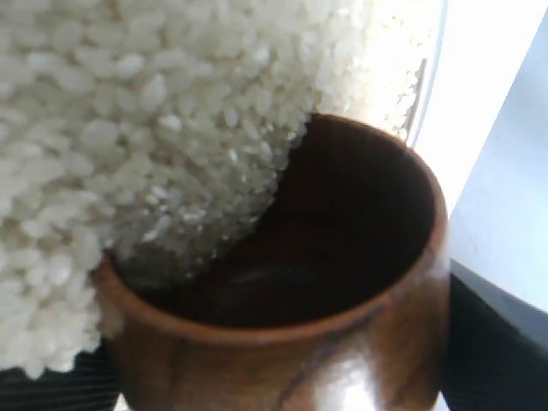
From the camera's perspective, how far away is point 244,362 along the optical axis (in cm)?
6.2

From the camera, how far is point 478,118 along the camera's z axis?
36.2 cm

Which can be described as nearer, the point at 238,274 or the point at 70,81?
the point at 70,81

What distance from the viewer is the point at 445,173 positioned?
0.364 metres

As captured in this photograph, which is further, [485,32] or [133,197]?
[485,32]

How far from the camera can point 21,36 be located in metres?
0.052

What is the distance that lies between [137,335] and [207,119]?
0.039 m

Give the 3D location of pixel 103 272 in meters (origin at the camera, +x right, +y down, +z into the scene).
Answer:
(-0.029, 0.014, 0.072)

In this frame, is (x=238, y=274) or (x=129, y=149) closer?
(x=129, y=149)

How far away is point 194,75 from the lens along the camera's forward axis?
0.234 ft

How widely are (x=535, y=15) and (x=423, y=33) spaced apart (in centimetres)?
27.2

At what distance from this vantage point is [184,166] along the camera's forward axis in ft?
0.263

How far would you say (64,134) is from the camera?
0.061 meters

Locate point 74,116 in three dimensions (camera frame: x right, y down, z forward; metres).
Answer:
(-0.028, -0.010, 0.061)

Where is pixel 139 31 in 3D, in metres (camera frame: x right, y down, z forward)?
(-0.019, -0.022, 0.061)

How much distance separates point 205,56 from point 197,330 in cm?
4.4

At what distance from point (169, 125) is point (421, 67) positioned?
111mm

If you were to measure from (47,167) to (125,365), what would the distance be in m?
0.038

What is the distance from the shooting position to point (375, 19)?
11.7 cm

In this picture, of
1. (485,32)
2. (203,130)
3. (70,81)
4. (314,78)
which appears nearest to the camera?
(70,81)

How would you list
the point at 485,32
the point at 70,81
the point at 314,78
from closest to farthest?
the point at 70,81, the point at 314,78, the point at 485,32

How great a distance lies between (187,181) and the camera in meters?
0.082

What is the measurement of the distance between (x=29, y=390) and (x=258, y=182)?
0.059 m
